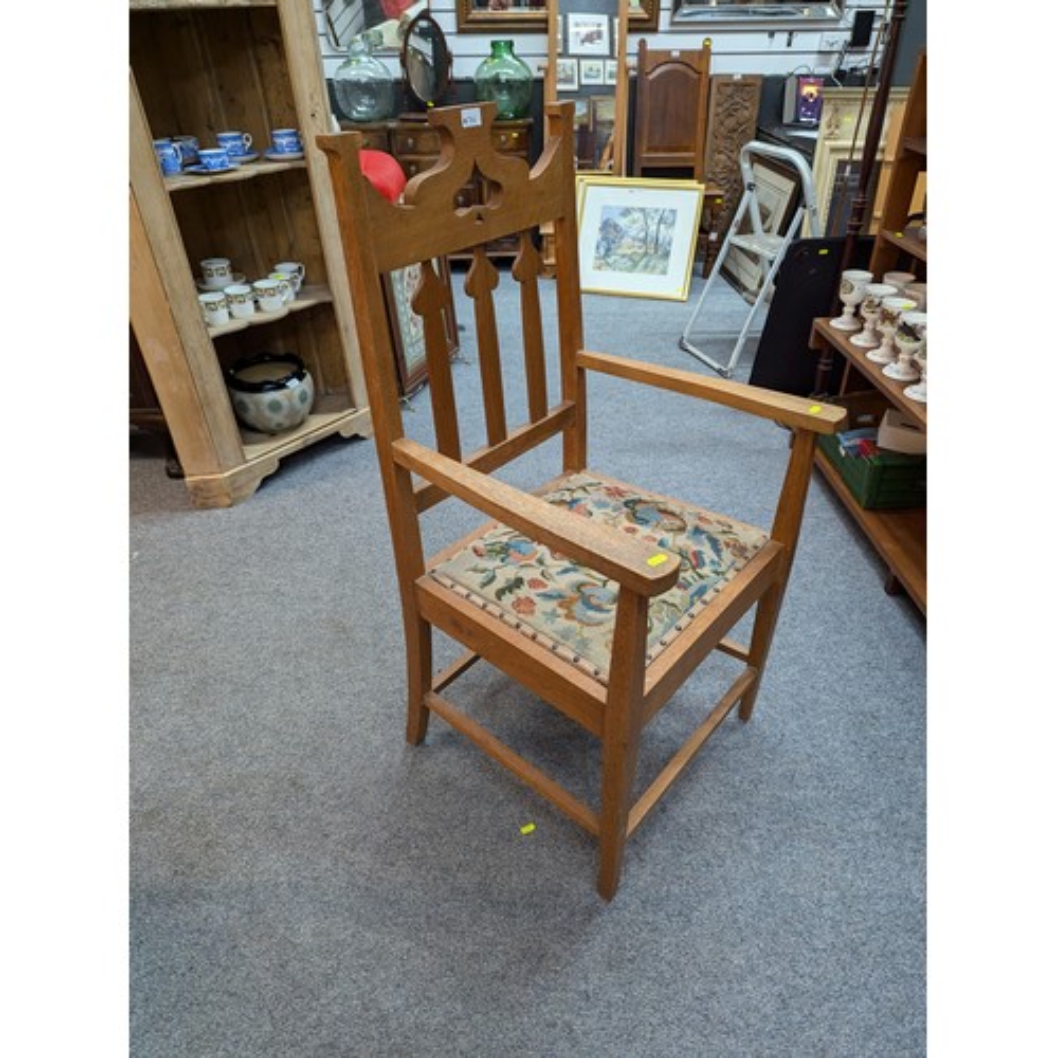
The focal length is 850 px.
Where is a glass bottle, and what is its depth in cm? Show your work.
Position in the image: (365, 85)
Edges: (354, 37), (371, 121)
Size in pixels = √((371 − 354)² + (121 − 37)²) = 86 px
True size ≈ 37.4 cm
Distance = focal length × true size / size in pixels = 850 × 37.4 / 86 = 369.7 cm
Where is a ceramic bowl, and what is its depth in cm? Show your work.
Position in the image: (271, 392)
Edges: (225, 379), (312, 403)
Size in pixels = √((312 − 225)² + (403 − 379)²) = 90 px
True size ≈ 26.5 cm
Distance = focal length × true size / size in pixels = 850 × 26.5 / 90 = 250.3 cm
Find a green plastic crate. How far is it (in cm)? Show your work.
Position in the image: (881, 477)
Edges: (819, 447), (925, 494)
Size in pixels = √((925 − 819)² + (494 − 447)²) = 116 px
True size ≈ 29.2 cm
Distance = focal length × true size / size in pixels = 850 × 29.2 / 116 = 214.0 cm
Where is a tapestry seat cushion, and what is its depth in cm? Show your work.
Position in the image: (585, 591)
Edges: (445, 587), (767, 540)
Size in pixels = √((767 − 445)² + (587 − 540)²) = 325 px
True size ≈ 54.4 cm
Distance = focal length × true size / size in pixels = 850 × 54.4 / 325 = 142.3 cm
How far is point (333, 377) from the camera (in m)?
2.799
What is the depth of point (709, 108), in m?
3.900
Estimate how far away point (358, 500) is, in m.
2.460
